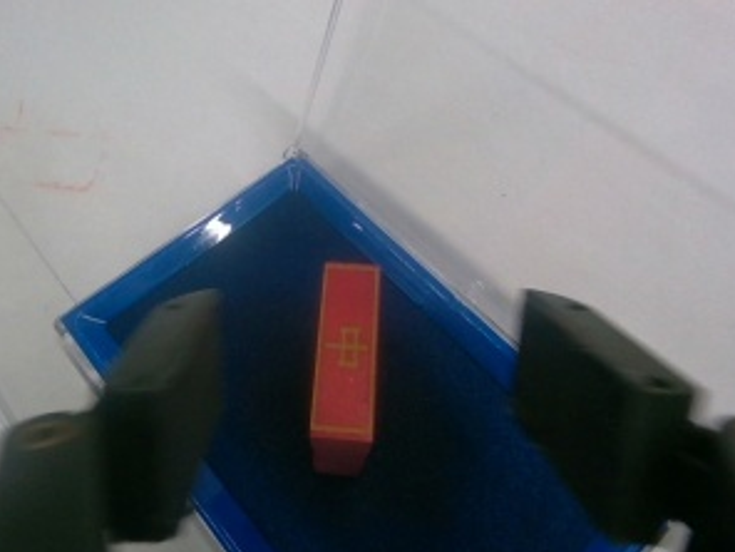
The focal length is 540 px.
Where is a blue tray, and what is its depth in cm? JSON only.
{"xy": [458, 520], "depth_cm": 12.0}
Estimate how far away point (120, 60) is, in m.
0.21
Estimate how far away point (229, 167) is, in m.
0.18
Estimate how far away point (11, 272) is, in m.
0.17
